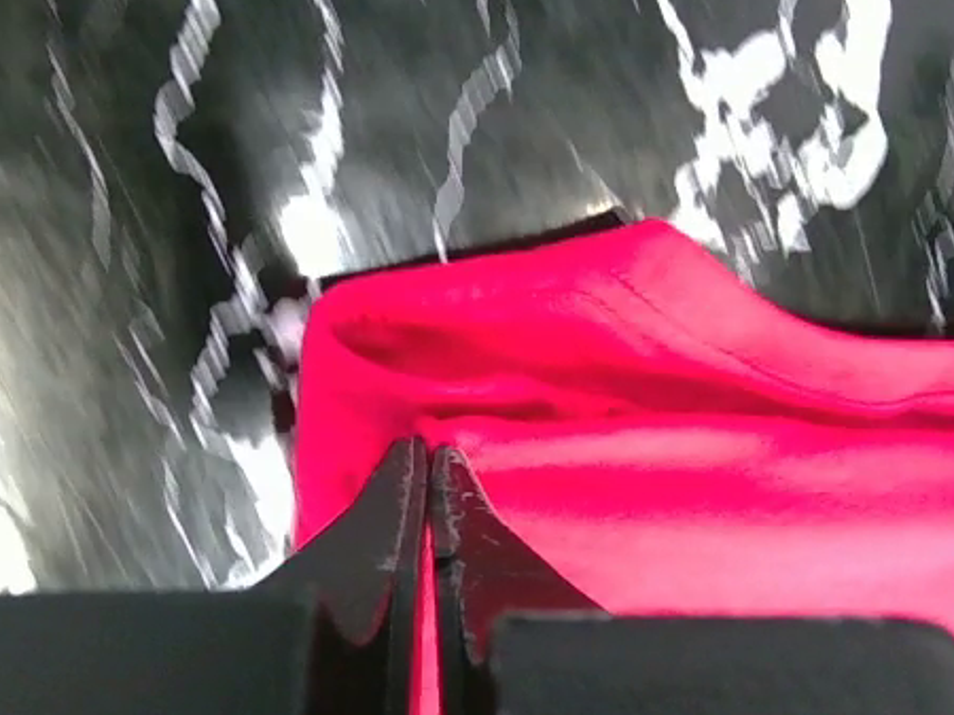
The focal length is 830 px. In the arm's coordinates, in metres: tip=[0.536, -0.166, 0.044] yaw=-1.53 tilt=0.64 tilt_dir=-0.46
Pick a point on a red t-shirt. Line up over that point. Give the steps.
Red t-shirt: at (717, 463)
Spot straight below the gripper: (396, 428)
Error right in the picture ≈ 0.074 m
Error up in the picture ≈ -0.015 m
Picture right, in the arm's axes = (cos(yaw), sin(yaw)) = (cos(-1.53), sin(-1.53)) = (0.041, -0.999)
Picture up, in the arm's axes = (-sin(yaw), cos(yaw)) = (0.999, 0.041)
Move = error right · picture right + error up · picture up = 0.074 · (0.041, -0.999) + (-0.015) · (0.999, 0.041) = (-0.012, -0.075) m
Goal = tip + move = (0.536, -0.166) + (-0.012, -0.075) = (0.524, -0.241) m
Distance to move = √((-0.012)² + (-0.075)²) = 0.076 m
Lined up before moving (within 0.02 m)? 0.076 ≥ 0.02, so no
